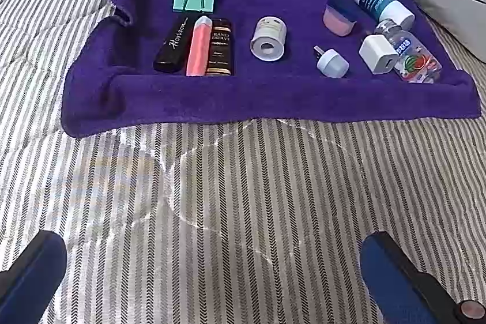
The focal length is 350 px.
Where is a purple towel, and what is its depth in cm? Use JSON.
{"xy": [277, 96], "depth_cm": 26.5}
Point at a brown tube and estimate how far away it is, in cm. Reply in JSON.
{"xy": [221, 47], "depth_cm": 30.7}
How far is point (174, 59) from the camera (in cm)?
29.4
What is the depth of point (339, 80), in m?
0.262
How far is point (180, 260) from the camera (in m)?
0.214
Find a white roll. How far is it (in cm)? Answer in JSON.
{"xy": [268, 38], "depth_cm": 29.7}
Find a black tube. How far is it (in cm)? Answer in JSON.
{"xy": [174, 44], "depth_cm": 30.4}
